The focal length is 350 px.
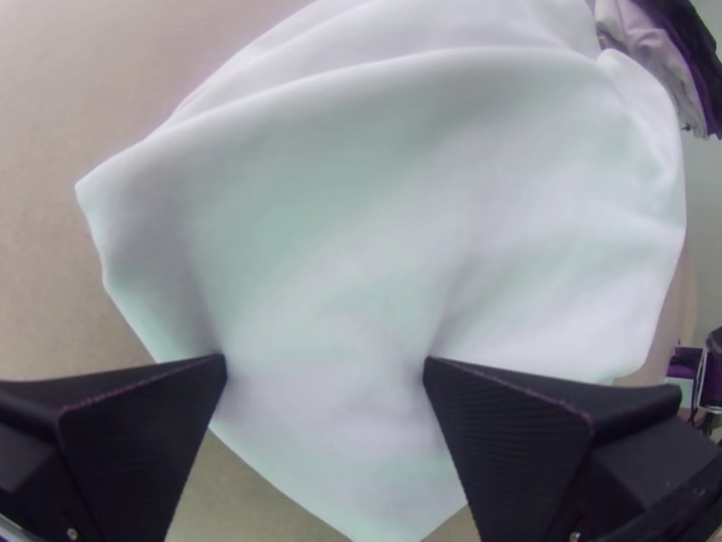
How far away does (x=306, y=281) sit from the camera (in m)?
0.112

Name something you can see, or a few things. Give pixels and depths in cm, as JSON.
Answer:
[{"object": "cloth", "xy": [387, 222], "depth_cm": 11.7}]

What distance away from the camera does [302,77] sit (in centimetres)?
11.0

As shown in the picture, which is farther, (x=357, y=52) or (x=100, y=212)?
(x=357, y=52)

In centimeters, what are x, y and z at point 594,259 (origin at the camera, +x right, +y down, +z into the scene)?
(10.8, -0.6, 13.3)

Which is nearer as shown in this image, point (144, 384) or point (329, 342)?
point (144, 384)

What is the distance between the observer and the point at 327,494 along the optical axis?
4.66 inches

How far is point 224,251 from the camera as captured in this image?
107 mm

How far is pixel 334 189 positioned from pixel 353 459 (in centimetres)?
9.9

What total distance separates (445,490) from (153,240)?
5.72 inches

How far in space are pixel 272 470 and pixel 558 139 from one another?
187 millimetres

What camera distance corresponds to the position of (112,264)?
0.096 metres

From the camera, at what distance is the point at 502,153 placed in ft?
0.416

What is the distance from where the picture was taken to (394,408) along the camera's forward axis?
119 millimetres

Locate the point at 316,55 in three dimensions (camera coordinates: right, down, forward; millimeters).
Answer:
(-15, -83, 114)

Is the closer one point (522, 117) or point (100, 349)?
point (100, 349)

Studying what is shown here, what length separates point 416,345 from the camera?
118 mm

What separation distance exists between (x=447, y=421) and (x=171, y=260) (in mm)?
101
